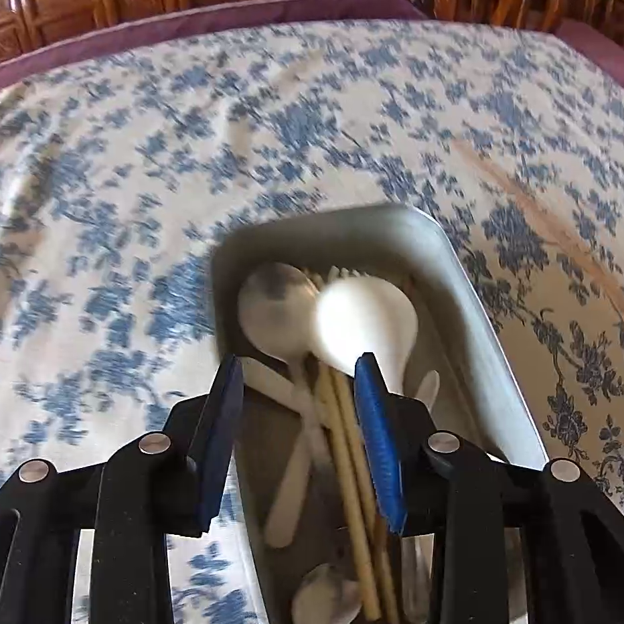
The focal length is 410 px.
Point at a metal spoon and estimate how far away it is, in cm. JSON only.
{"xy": [274, 303], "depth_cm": 20.8}
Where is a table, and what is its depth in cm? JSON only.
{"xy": [100, 222], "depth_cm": 29.1}
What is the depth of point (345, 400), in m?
0.191
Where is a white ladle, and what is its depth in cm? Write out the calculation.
Position in the image: (368, 323)
Edge pixels: (314, 315), (416, 342)
Span in the image = √((416 - 314)² + (342 - 315)²) = 106 px
Physical span ≈ 5.0 cm
Distance = focal length × physical span / span in the image = 410 × 5.0 / 106 = 19.3 cm
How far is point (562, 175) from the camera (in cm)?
32.1
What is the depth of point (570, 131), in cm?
37.0
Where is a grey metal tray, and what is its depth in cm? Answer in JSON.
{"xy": [489, 357], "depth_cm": 17.1}
